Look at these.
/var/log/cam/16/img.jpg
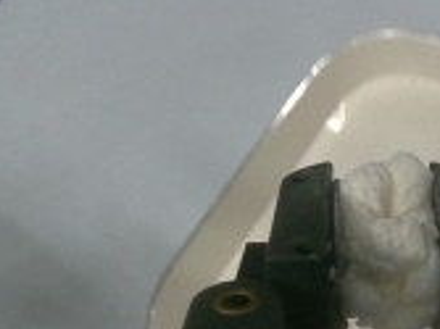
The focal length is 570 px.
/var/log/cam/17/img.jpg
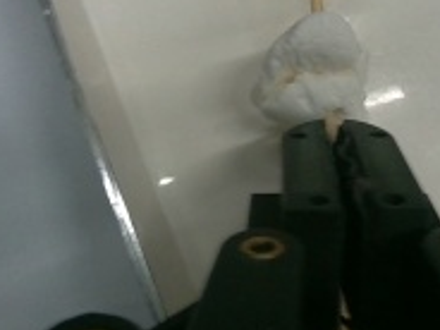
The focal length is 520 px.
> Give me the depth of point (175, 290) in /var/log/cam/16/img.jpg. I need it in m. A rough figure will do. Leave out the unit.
0.21
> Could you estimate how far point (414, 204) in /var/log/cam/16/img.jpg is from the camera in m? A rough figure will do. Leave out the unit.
0.10
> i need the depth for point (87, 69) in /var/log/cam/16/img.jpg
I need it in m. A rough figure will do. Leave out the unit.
0.35
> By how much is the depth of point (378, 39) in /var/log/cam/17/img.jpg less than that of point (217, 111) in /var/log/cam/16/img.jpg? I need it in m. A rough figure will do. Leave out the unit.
0.14
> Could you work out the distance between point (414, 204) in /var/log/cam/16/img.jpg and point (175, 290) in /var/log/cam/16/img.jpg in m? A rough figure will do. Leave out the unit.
0.12
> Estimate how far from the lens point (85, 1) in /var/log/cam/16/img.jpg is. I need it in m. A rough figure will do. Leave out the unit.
0.39
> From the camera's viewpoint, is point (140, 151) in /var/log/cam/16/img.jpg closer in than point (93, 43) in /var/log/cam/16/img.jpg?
yep
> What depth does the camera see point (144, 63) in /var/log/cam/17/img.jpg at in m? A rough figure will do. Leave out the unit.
0.13
